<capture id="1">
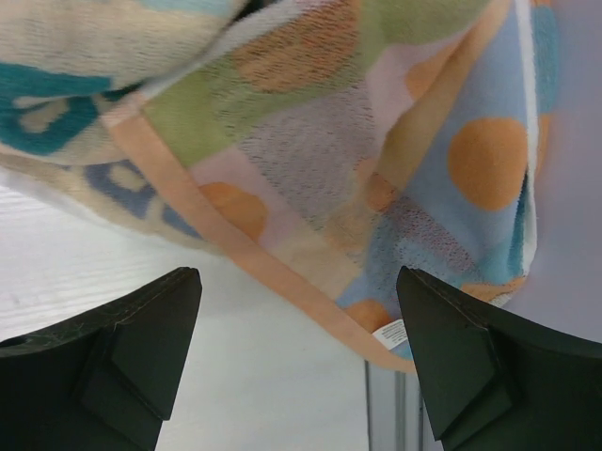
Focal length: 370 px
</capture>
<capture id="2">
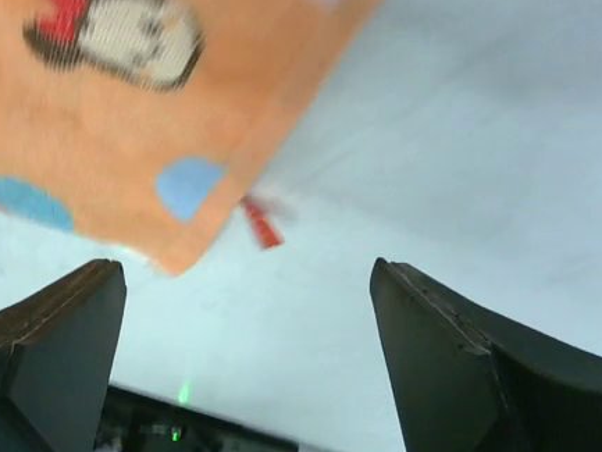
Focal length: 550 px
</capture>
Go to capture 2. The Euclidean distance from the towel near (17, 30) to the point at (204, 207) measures 0.104 m.
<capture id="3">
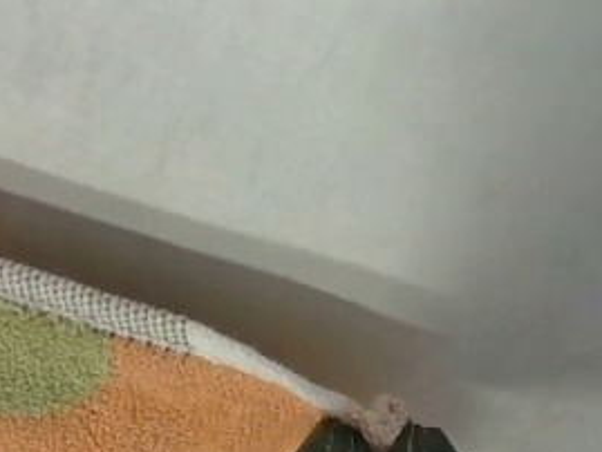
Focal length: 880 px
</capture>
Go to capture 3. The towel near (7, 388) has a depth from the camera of 0.190 m.
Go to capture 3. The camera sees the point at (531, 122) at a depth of 0.118 m.
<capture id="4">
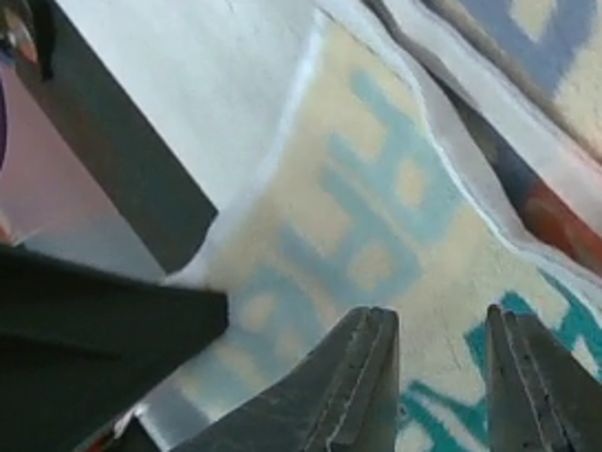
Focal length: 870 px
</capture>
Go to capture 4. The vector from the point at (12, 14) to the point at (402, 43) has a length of 0.327 m.
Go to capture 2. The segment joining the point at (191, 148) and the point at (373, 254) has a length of 0.099 m.
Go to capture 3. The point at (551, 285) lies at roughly 0.135 m from the camera.
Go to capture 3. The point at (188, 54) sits 0.128 m from the camera.
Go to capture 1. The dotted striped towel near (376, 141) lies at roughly 0.176 m from the camera.
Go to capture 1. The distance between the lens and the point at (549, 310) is 0.191 m.
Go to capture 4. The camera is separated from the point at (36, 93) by 0.559 m.
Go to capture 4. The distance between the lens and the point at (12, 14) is 0.480 m.
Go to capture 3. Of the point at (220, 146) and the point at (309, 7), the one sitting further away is the point at (220, 146).
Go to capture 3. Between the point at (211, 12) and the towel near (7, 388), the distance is 0.105 m.
